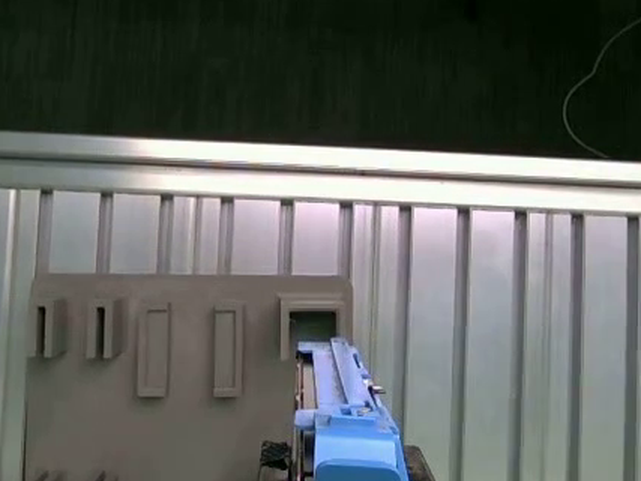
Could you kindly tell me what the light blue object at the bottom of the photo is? It appears to be part of the robot's own gripper.
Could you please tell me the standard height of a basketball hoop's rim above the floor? 10 feet (about 3.05 metres)
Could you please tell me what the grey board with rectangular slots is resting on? It is resting on a ribbed, silvery metal surface.
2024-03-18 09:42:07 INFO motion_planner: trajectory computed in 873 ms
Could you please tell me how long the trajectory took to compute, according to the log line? 873 ms
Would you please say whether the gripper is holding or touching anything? The blue gripper reaches the square socket at the board's upper right corner, but no held object is clearly visible.
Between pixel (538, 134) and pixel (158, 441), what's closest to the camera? pixel (158, 441)
